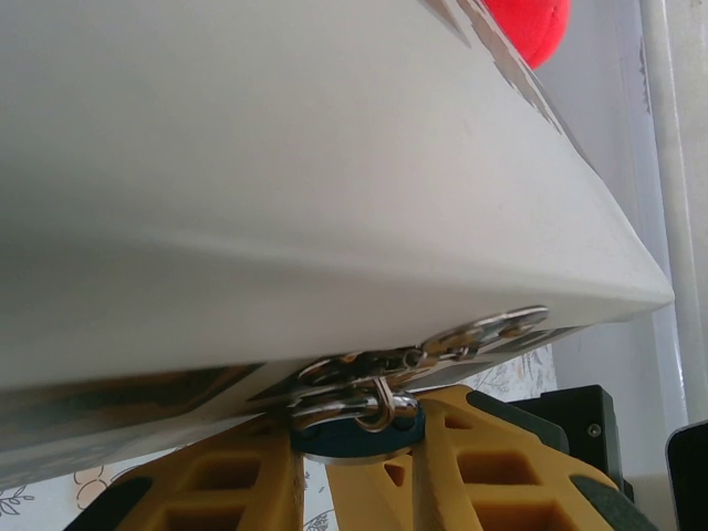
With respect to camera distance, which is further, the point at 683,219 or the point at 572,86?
the point at 572,86

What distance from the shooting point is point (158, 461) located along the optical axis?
0.069 metres

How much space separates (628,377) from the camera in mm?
604

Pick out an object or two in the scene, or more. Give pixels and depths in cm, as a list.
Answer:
- padlock [354, 434]: 8.5 cm

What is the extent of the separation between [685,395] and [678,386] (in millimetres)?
13

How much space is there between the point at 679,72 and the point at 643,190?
0.140 m

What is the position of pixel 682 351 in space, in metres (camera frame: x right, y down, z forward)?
(0.433, 0.111, 0.560)

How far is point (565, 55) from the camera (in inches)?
22.72

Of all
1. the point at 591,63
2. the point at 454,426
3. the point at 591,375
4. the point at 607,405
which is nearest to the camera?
the point at 454,426

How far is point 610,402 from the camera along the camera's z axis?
15.6cm

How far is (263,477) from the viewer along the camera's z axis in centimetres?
6.4

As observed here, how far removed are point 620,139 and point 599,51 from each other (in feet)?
0.383

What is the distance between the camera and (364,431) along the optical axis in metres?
0.086

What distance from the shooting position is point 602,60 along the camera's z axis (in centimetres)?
55.5

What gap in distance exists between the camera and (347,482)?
11.5cm

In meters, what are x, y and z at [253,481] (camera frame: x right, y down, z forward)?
(-0.016, 0.035, 0.071)

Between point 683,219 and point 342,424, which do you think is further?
point 683,219

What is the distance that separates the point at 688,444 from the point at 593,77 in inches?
22.13
